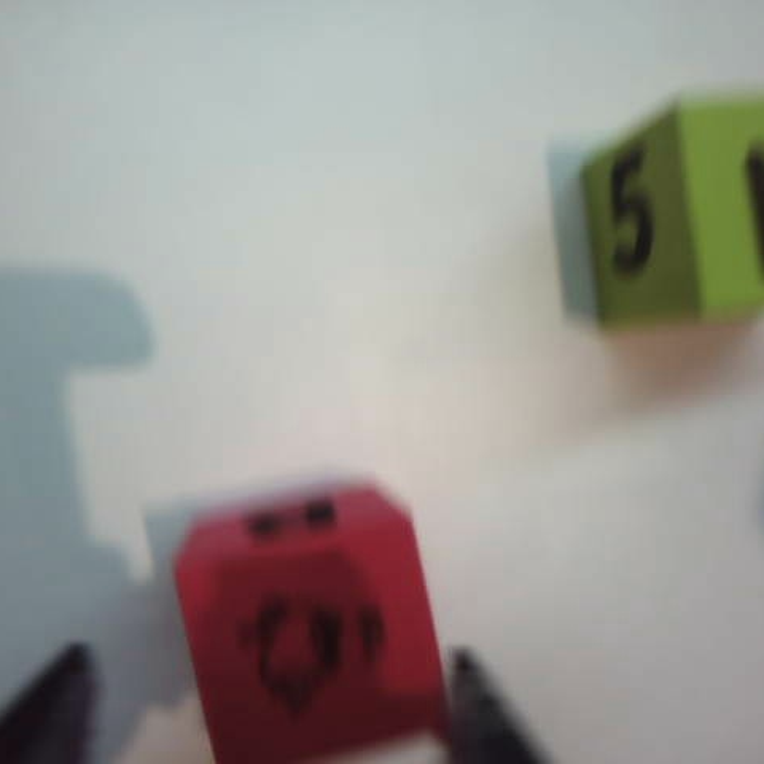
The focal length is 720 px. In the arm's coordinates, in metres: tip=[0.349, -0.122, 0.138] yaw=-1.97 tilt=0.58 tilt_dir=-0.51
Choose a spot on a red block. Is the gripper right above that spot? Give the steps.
Red block: pixel (304, 605)
Going straight down, the gripper lands at: (272, 589)
Gap right in the image: about 0.007 m
Gap up in the image: about -0.003 m
Image right, in the arm's axes = (cos(yaw), sin(yaw)) = (cos(-1.97), sin(-1.97)) = (-0.389, -0.921)
Image up, in the arm's axes = (-sin(yaw), cos(yaw)) = (0.921, -0.389)
Move = gap right * image right + gap up * image up = 0.007 * (-0.389, -0.921) + (-0.003) * (0.921, -0.389) = (-0.005, -0.005) m
Target = tip + move = (0.349, -0.122) + (-0.005, -0.005) = (0.344, -0.127) m
Length of the move = sqrt((-0.005)^2 + (-0.005)^2) = 0.007 m
Lined up (within 0.02 m)? 0.007 < 0.02, so yes
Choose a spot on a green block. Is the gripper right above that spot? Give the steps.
Green block: pixel (712, 202)
Going straight down, the gripper lands at: (272, 589)
Gap right in the image: about 0.093 m
Gap up in the image: about 0.085 m
Image right, in the arm's axes = (cos(yaw), sin(yaw)) = (cos(-1.97), sin(-1.97)) = (-0.389, -0.921)
Image up, in the arm's axes = (-sin(yaw), cos(yaw)) = (0.921, -0.389)
Move = gap right * image right + gap up * image up = 0.093 * (-0.389, -0.921) + 0.085 * (0.921, -0.389) = (0.042, -0.119) m
Target = tip + move = (0.349, -0.122) + (0.042, -0.119) = (0.391, -0.241) m
Length of the move = sqrt(0.042^2 + (-0.119)^2) = 0.126 m
Lined up (within 0.02 m)? 0.126 >= 0.02, so no
